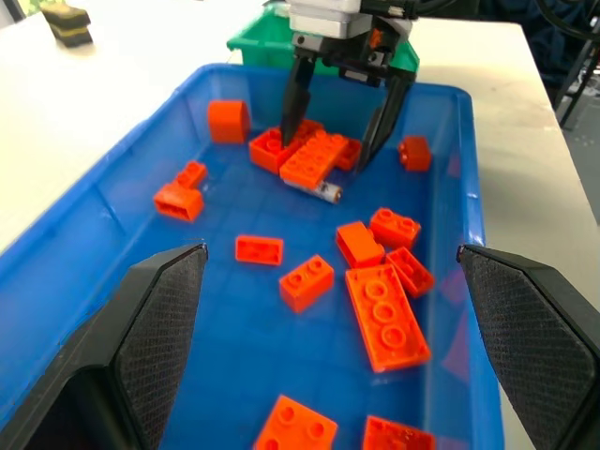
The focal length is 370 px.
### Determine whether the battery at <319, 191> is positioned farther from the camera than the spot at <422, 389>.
yes

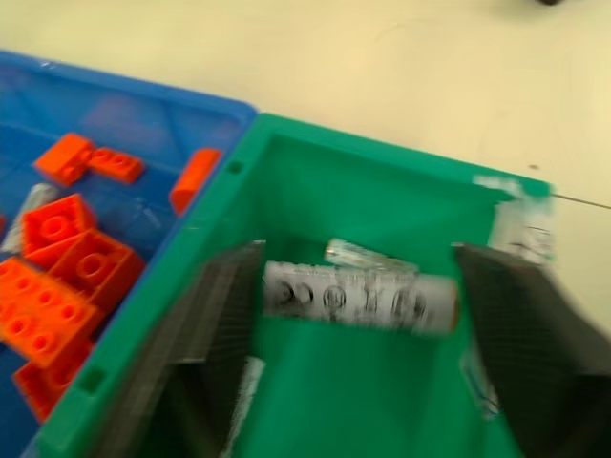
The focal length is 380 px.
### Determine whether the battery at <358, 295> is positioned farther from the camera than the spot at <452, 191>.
no

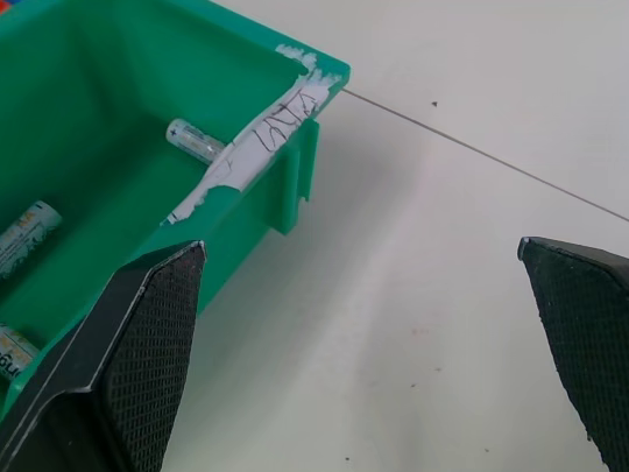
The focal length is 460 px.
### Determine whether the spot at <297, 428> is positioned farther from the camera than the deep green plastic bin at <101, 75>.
no

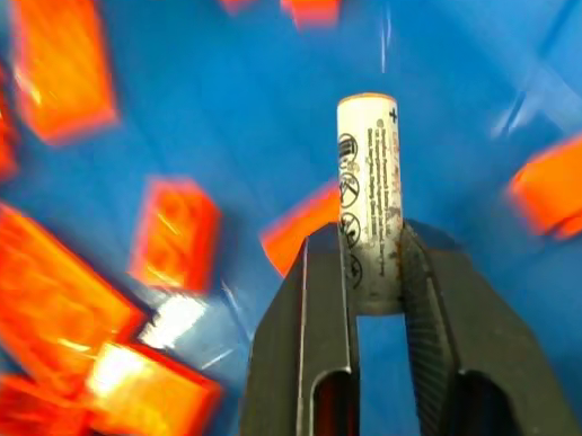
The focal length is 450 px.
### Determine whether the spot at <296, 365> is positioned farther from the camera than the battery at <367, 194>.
no

